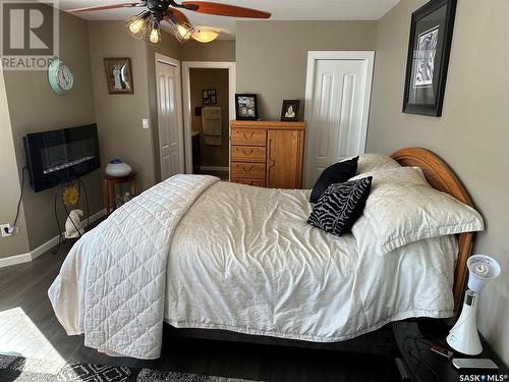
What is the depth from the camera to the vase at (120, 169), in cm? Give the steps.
Opposite edges: (104, 169), (132, 169)
Physical span across the line of sight: about 32.3 cm
Span in the image = 132 - 104 = 28 px
Focal length: about 330 px
Depth = focal length * physical span / span in the image = 330 * 32.3 / 28 = 380.7 cm
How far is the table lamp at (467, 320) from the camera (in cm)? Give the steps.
Opposite edges: (484, 255), (462, 354)
Physical span across the line of sight: about 40.2 cm
Span in the image = sqrt((484 - 462)^2 + (354 - 255)^2) = 101 px
Depth = focal length * physical span / span in the image = 330 * 40.2 / 101 = 131.3 cm
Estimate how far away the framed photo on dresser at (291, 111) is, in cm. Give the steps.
Opposite edges: (290, 99), (290, 121)
Physical span across the line of sight: about 25.4 cm
Span in the image = 121 - 99 = 22 px
Depth = focal length * physical span / span in the image = 330 * 25.4 / 22 = 381.0 cm
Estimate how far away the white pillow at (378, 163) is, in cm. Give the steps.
Opposite edges: (356, 173), (400, 164)
Physical span across the line of sight: about 33.5 cm
Span in the image = sqrt((400 - 356)^2 + (173 - 164)^2) = 45 px
Depth = focal length * physical span / span in the image = 330 * 33.5 / 45 = 245.7 cm
